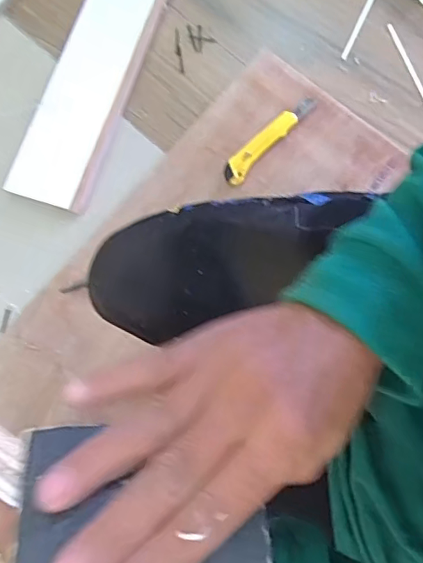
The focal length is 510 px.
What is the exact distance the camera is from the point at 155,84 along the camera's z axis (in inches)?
32.43

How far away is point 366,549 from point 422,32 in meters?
0.761

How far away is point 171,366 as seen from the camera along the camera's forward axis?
0.246m

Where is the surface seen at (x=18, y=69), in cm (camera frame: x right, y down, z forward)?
(-30.7, -34.7, 84.0)

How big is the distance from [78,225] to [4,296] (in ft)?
0.493

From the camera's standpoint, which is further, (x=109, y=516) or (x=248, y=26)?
(x=248, y=26)

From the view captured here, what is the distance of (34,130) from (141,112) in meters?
0.172

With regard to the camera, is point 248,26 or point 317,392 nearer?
point 317,392

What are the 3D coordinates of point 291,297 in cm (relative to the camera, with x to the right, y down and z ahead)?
(4.6, 0.8, 28.4)

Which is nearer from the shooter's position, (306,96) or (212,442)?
(212,442)

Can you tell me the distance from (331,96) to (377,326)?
0.612m

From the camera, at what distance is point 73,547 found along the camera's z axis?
0.688 feet

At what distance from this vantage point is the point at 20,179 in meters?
0.820

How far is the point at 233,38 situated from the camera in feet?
2.689

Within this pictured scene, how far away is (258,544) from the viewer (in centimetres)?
22.6

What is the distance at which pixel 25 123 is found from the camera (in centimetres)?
83.8

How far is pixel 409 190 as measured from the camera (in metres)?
0.292

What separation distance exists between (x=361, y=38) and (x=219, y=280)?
0.556 m

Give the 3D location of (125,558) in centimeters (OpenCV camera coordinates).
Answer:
(-2.9, 9.9, 20.6)

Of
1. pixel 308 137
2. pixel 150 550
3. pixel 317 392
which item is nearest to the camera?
pixel 150 550

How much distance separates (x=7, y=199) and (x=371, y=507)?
665 mm

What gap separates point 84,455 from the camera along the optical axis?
0.732 feet

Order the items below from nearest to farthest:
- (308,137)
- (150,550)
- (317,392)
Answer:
1. (150,550)
2. (317,392)
3. (308,137)
